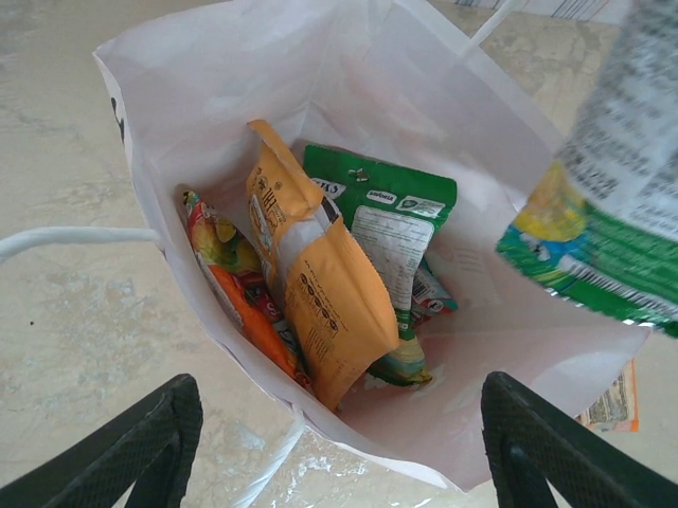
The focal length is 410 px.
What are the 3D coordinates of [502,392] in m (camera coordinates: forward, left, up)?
(0.082, -0.034, -0.028)

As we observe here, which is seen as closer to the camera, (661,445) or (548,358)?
(548,358)

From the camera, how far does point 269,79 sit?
0.223 meters

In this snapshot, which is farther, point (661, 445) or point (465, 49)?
point (661, 445)

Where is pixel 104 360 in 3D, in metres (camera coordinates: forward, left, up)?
(0.360, 0.202, -0.096)

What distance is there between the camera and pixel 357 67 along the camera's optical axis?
216 millimetres

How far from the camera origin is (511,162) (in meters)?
0.210

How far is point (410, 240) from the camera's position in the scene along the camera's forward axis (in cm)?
25.9

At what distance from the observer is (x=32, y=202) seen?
37.3 centimetres

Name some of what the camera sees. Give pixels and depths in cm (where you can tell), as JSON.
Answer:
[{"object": "smaller green packet", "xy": [387, 227], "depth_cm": 26.9}, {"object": "red-orange packet", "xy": [228, 266]}, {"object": "orange packet", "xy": [328, 296]}]

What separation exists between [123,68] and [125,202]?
0.827ft

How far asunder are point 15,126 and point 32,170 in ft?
0.154

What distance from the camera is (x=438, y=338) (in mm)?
327

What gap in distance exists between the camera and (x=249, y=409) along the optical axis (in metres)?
0.375

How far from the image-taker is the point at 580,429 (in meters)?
0.065

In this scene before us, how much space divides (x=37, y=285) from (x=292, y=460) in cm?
27.7

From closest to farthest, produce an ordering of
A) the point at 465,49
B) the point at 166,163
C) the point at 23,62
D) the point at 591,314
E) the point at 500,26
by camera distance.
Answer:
the point at 465,49
the point at 591,314
the point at 166,163
the point at 23,62
the point at 500,26

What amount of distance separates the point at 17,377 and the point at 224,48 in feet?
1.099
